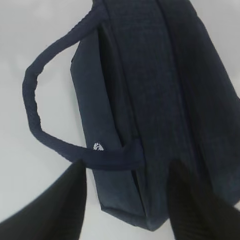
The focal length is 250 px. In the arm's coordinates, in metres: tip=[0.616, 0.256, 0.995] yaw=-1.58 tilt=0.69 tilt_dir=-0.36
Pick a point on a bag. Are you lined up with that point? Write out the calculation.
Bag: pixel (162, 90)
Where the gripper would land if lowered straight down: (77, 182)
Error right in the image: about 0.040 m
Error up in the image: about 0.069 m
Image right, in the arm's axes = (cos(yaw), sin(yaw)) = (cos(-1.58), sin(-1.58)) = (-0.009, -1.000)
Image up, in the arm's axes = (-sin(yaw), cos(yaw)) = (1.000, -0.009)
Move = error right * image right + error up * image up = 0.040 * (-0.009, -1.000) + 0.069 * (1.000, -0.009) = (0.069, -0.041) m
Target = tip + move = (0.616, 0.256) + (0.069, -0.041) = (0.685, 0.215) m
Distance to move = sqrt(0.069^2 + (-0.041)^2) = 0.080 m
Lined up (within 0.02 m)? 0.080 >= 0.02, so no
